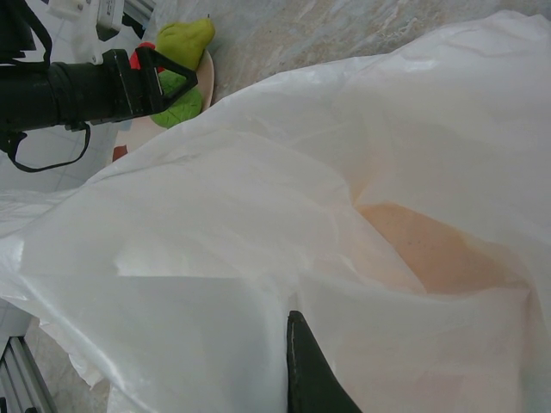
does the camera sit more than 30 cm from the orange fruit at (430,250)
(Y/N) N
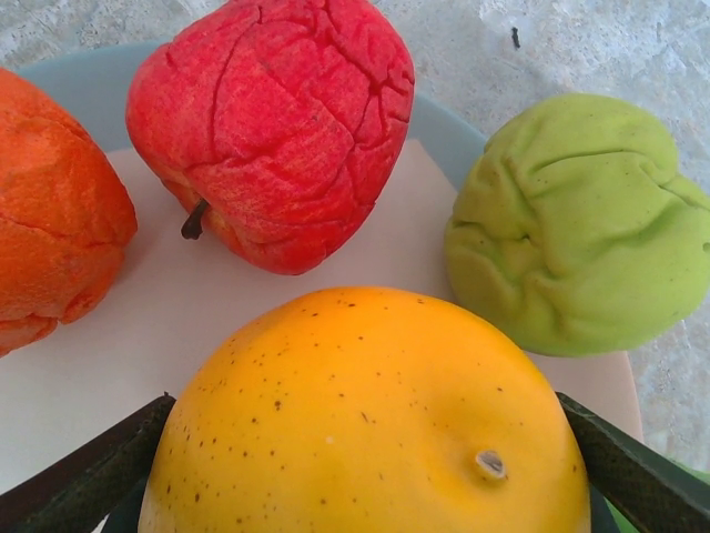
does the camera sit more than 4.6 cm from the orange fruit at (51,210)
(Y/N) Y
